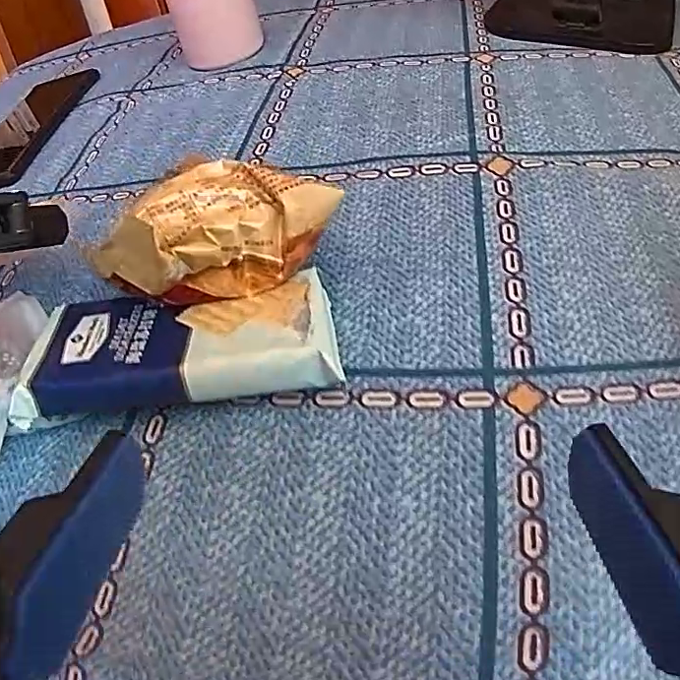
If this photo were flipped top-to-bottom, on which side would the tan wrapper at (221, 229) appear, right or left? Left
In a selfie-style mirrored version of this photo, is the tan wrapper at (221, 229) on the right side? Yes
